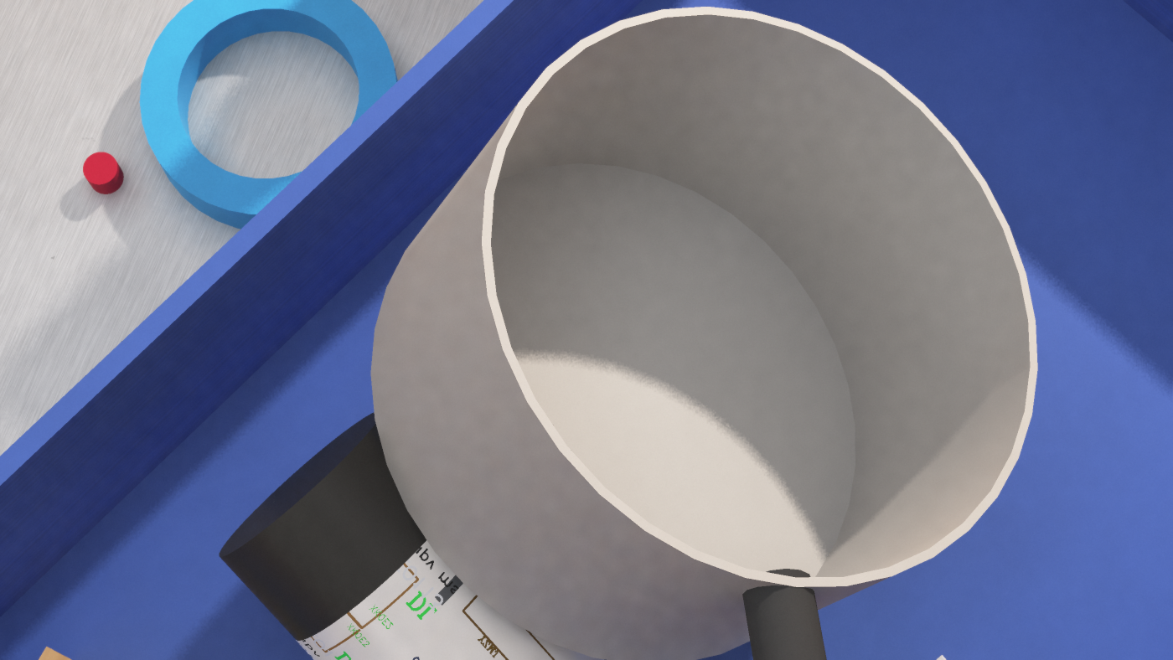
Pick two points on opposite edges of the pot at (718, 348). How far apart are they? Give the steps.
Physical size ≈ 22.6 cm
Endpoints: (504, 616), (918, 99)
Size in the image = √((918 − 504)² + (616 − 99)²) = 662 px
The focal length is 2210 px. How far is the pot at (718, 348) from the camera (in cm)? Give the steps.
Depth = focal length × physical size ÷ size in the image = 2210 × 22.6 ÷ 662 = 75.4 cm
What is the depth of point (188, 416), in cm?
88.5
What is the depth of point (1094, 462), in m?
0.897
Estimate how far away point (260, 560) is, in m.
0.750
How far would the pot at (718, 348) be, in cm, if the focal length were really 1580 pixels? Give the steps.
Depth = focal length × physical size ÷ size in the image = 1580 × 22.6 ÷ 662 = 53.9 cm
